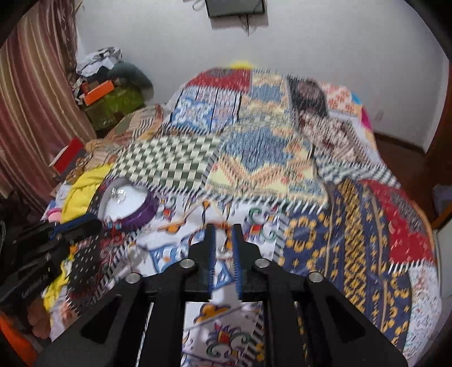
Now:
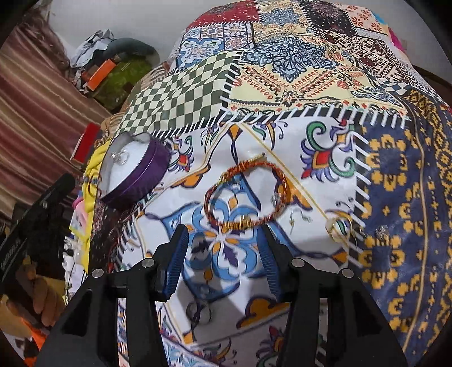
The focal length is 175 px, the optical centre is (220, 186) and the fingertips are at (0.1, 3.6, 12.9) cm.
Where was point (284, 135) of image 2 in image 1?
[235, 213]
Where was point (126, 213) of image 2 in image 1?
[116, 239]
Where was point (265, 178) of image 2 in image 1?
[220, 235]
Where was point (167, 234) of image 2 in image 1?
[152, 261]
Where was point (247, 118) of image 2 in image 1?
[215, 198]
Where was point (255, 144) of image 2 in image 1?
[216, 215]
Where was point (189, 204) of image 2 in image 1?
[169, 244]
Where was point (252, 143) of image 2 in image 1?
[215, 214]
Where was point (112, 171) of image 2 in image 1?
[108, 204]
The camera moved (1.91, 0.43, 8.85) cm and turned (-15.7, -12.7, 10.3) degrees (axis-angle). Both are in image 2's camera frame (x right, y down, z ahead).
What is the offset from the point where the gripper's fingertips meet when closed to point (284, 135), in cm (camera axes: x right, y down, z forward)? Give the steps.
In image 1: (235, 213)
Lens distortion: too large to triangulate
Depth by eye ≈ 11.6 cm
Right of the camera ≈ 4.6 cm
Down from the camera ≈ -3.7 cm
From the fingertips = (right, down, depth) − fingertips = (4.6, -3.7, 11.6) − (0.1, 3.6, 12.9) = (4.5, -7.3, -1.3) cm
Between the fingers? no
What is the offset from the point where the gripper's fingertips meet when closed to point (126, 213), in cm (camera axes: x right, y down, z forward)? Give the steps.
In image 1: (116, 239)
Lens distortion: too large to triangulate
Depth by eye ≈ 18.6 cm
Right of the camera ≈ -11.3 cm
Down from the camera ≈ 3.2 cm
From the fingertips = (right, down, depth) − fingertips = (-11.3, 3.2, 18.6) − (0.1, 3.6, 12.9) = (-11.4, -0.4, 5.7) cm
Between the fingers? no
